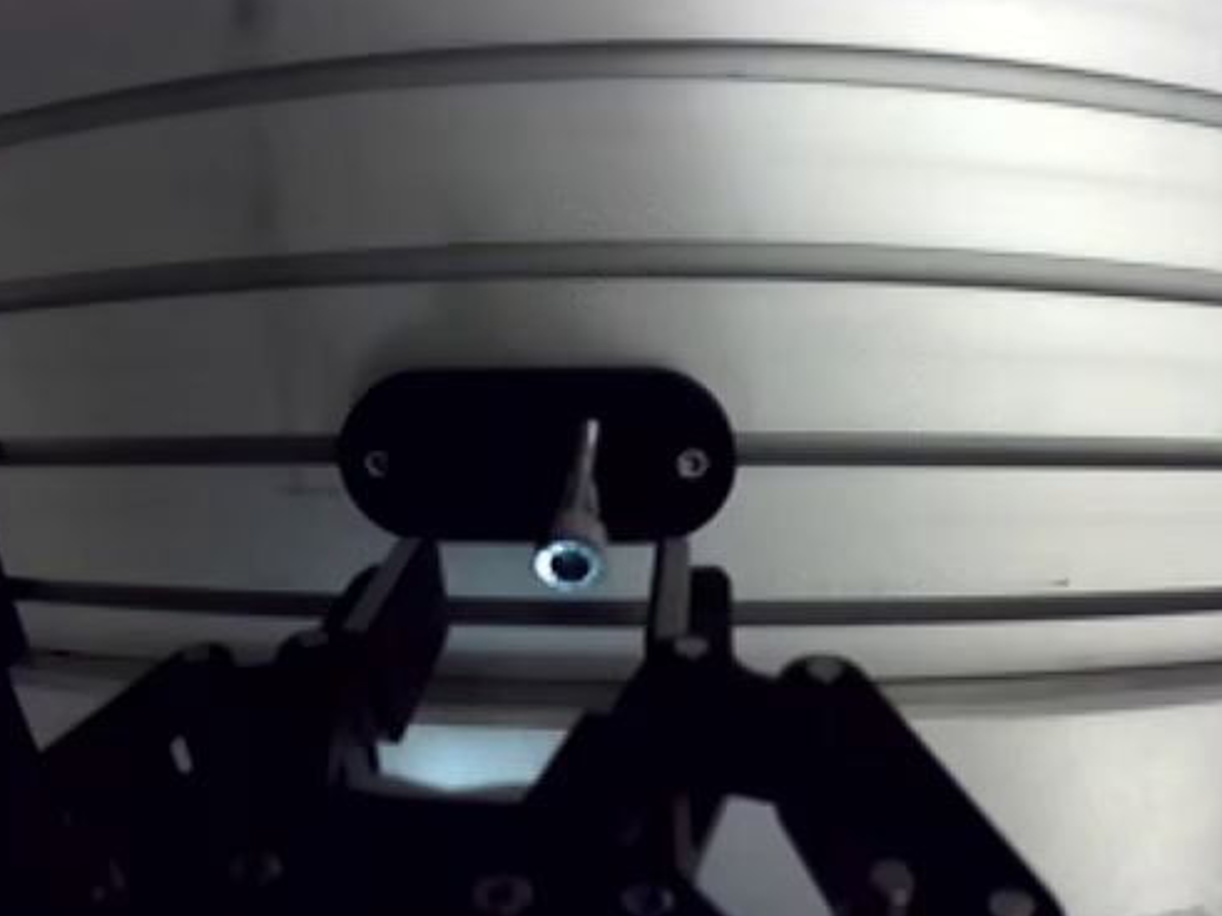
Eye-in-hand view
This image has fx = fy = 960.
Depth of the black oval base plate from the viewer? 23.6 cm.
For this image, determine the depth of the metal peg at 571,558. 20.4 cm.
